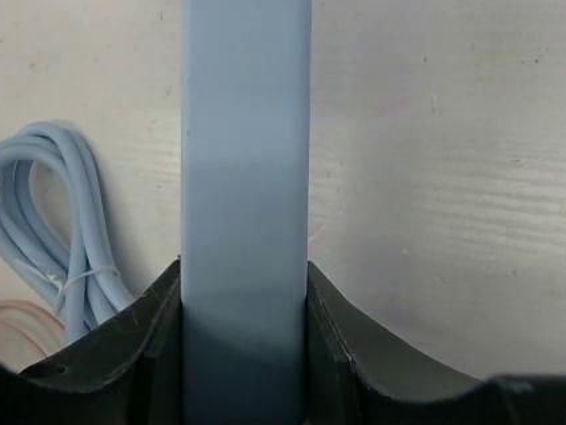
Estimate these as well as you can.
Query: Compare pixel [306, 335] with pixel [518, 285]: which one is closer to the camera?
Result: Pixel [306, 335]
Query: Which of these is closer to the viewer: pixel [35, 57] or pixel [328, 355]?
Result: Pixel [328, 355]
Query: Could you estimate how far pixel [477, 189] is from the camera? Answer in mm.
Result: 179mm
